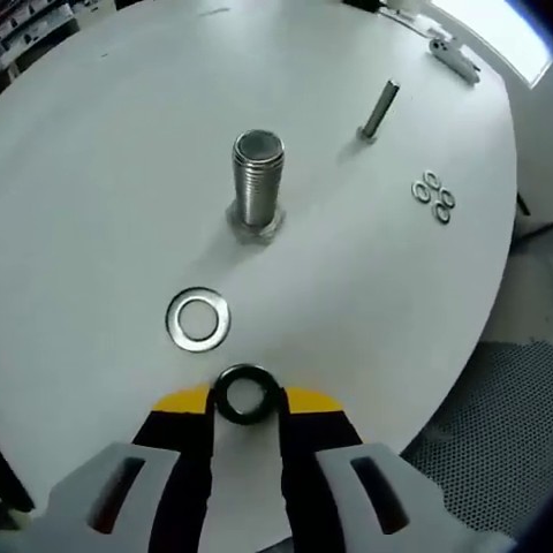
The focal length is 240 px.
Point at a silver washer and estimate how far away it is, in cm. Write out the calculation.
Pixel: (172, 320)
Opposite edges: (198, 287), (198, 353)
Span in pixels = 353 − 287 = 66 px
Real span ≈ 3.7 cm
Distance from the camera = focal length × real span ÷ span in pixels = 240 × 3.7 ÷ 66 = 13.5 cm
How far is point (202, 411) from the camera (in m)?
0.080
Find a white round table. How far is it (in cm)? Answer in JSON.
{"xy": [65, 229], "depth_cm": 14.9}
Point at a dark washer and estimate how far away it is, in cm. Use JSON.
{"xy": [245, 371], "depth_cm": 12.4}
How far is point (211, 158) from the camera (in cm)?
15.3
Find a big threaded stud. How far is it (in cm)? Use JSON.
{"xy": [258, 175], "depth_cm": 8.1}
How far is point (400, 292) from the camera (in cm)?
13.2
